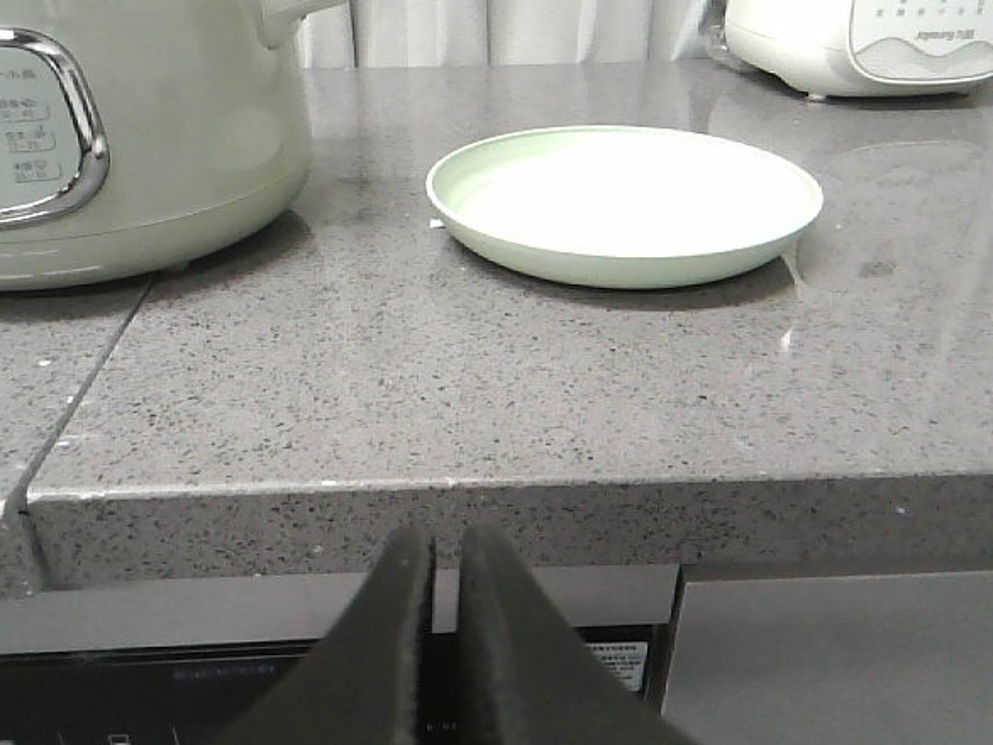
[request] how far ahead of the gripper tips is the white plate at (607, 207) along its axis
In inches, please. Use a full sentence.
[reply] The forward offset of the white plate at (607, 207) from the gripper's fingertips along the gripper's axis is 14.5 in.
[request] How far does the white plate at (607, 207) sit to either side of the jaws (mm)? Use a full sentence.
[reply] The side-to-side move that centers the gripper on the white plate at (607, 207) is 90 mm right.
